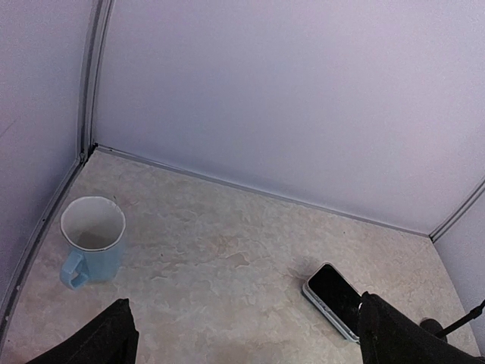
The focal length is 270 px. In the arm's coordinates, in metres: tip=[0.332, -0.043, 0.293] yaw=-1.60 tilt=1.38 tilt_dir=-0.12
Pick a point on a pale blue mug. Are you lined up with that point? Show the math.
Pale blue mug: at (93, 221)
Spot straight below the gripper: below the image
Gap right in the image ≈ -0.134 m
Gap up in the image ≈ 0.182 m
Image right, in the arm's axes = (cos(yaw), sin(yaw)) = (cos(-1.60), sin(-1.60)) = (-0.029, -1.000)
Image up, in the arm's axes = (-sin(yaw), cos(yaw)) = (1.000, -0.029)
Move = gap right × image right + gap up × image up = -0.134 × (-0.029, -1.000) + 0.182 × (1.000, -0.029) = (0.186, 0.129) m
Goal = tip + move = (0.332, -0.043) + (0.186, 0.129) = (0.518, 0.086) m
Distance to move = √(0.186² + 0.129²) = 0.226 m
Lined up (within 0.02 m)? 0.226 ≥ 0.02, so no
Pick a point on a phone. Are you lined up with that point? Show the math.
Phone: at (327, 290)
Spot straight below the gripper: below the image
Gap right in the image ≈ 0.259 m
Gap up in the image ≈ 0.178 m
Image right, in the arm's axes = (cos(yaw), sin(yaw)) = (cos(-1.60), sin(-1.60)) = (-0.029, -1.000)
Image up, in the arm's axes = (-sin(yaw), cos(yaw)) = (1.000, -0.029)
Move = gap right × image right + gap up × image up = 0.259 × (-0.029, -1.000) + 0.178 × (1.000, -0.029) = (0.170, -0.264) m
Goal = tip + move = (0.332, -0.043) + (0.170, -0.264) = (0.502, -0.307) m
Distance to move = √(0.170² + (-0.264)²) = 0.314 m
Lined up (within 0.02 m)? 0.314 ≥ 0.02, so no
